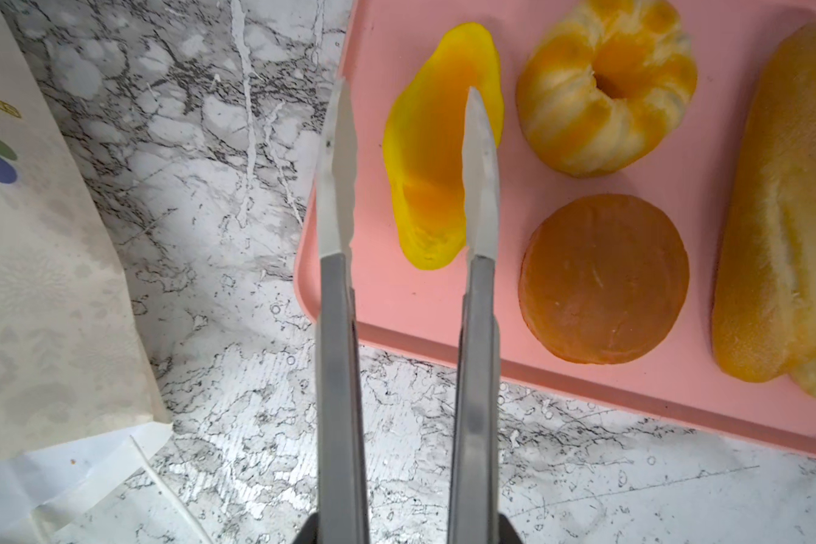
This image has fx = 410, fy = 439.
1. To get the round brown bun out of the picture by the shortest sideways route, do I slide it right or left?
right
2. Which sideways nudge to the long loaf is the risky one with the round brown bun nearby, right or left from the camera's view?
left
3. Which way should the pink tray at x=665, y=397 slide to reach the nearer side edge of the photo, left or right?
right
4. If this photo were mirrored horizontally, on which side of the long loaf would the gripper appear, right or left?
right
